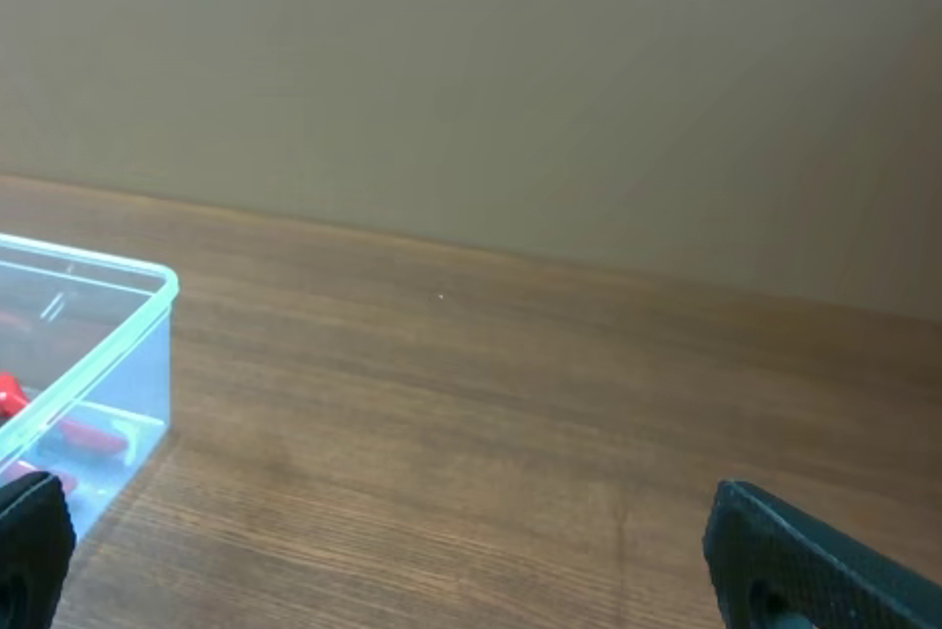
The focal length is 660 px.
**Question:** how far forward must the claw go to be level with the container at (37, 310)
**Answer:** Still 0.254 meters.

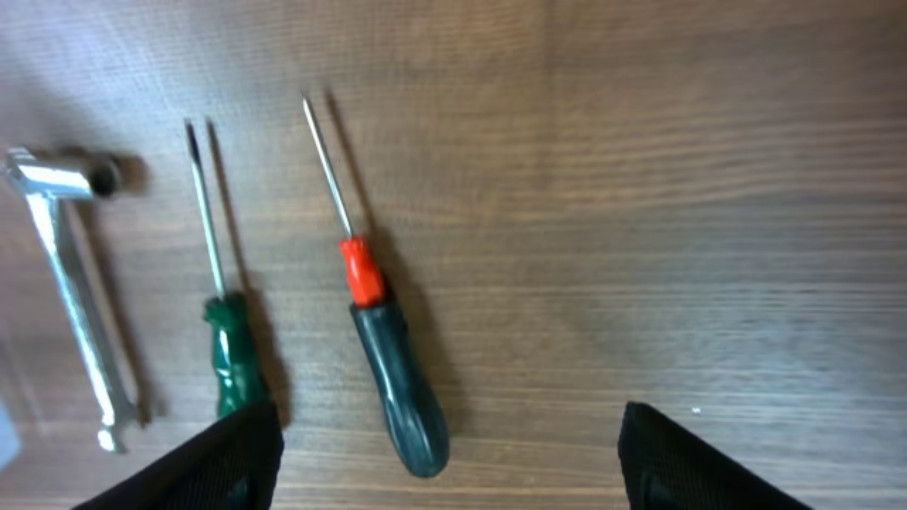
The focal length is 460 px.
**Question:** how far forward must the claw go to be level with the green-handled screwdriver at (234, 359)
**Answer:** Still 0.070 meters.

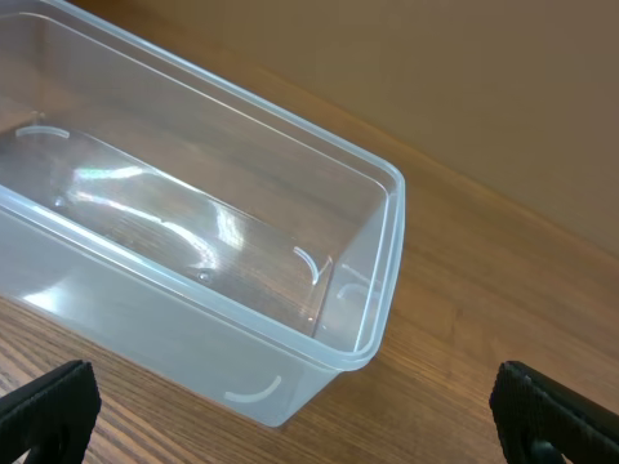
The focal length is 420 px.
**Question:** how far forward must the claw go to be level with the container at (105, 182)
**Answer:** Still 0.240 meters.

